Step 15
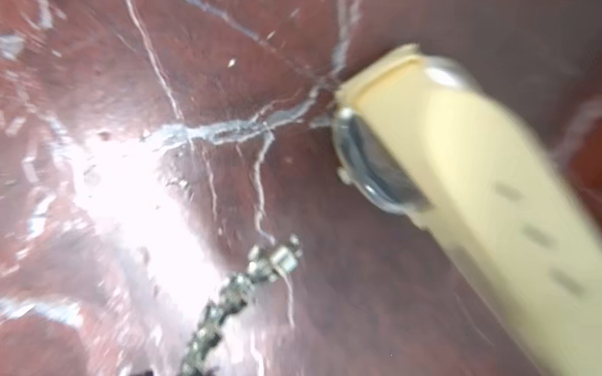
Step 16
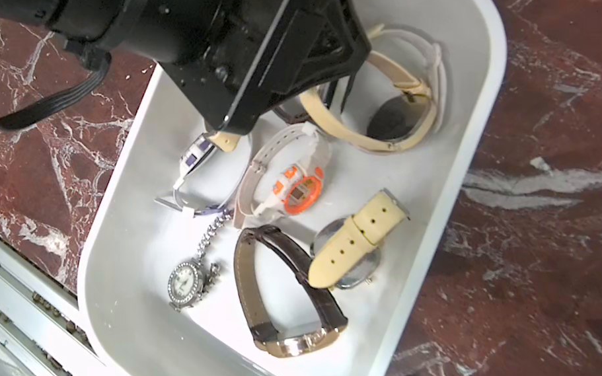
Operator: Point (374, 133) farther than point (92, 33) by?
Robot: 151 mm
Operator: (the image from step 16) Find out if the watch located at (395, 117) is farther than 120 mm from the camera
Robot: yep
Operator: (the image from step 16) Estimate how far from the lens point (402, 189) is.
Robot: 282 mm
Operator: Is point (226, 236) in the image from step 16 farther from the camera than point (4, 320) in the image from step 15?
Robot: yep
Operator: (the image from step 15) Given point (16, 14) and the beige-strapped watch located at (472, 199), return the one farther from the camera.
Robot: point (16, 14)
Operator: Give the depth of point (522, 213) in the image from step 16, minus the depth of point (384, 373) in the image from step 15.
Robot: 121 mm
